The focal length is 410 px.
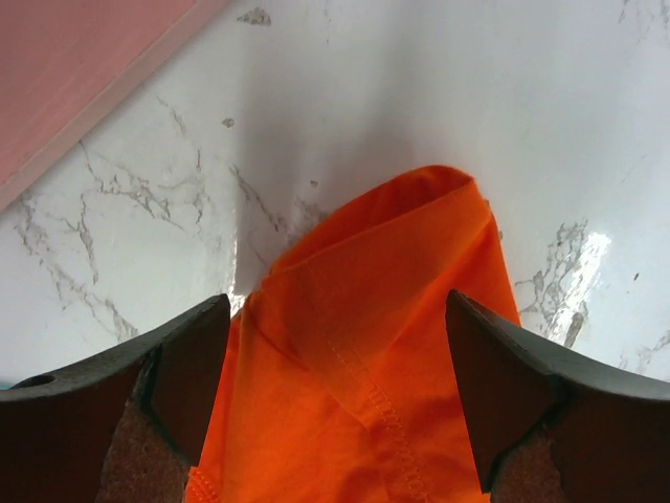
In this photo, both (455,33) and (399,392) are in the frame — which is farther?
(399,392)

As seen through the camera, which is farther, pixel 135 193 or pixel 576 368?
pixel 135 193

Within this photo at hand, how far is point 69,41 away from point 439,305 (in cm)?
15.6

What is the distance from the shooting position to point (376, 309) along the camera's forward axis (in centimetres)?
15.5

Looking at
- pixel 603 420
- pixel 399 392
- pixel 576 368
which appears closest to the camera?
pixel 603 420

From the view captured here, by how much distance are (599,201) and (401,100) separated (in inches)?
3.65

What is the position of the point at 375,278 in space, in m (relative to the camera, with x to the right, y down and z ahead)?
(0.013, 0.009, 0.153)

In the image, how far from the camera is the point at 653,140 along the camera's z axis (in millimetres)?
161

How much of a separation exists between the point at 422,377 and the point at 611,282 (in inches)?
3.70

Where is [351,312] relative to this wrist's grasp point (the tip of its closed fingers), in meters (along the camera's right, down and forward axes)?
(0.006, 0.004, 0.004)

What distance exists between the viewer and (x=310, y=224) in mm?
169

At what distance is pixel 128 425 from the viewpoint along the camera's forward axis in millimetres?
78

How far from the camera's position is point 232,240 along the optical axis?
170 millimetres

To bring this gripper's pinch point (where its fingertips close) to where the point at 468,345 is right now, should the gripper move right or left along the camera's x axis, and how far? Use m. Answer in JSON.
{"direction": "right", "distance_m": 0.040}

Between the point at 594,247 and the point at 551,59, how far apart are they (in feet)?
0.261

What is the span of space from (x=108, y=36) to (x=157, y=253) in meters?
0.082

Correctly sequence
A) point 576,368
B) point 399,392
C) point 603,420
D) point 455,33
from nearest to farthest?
point 603,420 < point 576,368 < point 455,33 < point 399,392

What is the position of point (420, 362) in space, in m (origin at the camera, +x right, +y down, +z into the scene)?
(0.034, 0.046, 0.175)

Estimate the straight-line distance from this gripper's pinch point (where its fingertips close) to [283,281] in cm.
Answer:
2.1

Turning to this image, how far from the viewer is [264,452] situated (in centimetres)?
17.0

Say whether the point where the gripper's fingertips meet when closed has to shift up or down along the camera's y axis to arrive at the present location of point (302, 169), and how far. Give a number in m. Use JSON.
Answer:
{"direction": "up", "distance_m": 0.052}

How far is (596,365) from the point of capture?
0.083 meters

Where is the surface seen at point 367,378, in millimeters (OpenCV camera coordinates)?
(11, 51, 167)

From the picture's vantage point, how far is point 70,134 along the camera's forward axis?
0.136 m

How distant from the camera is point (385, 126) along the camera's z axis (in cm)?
15.8

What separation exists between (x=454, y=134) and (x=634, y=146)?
7.3 centimetres

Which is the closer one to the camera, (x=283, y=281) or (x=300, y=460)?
(x=283, y=281)
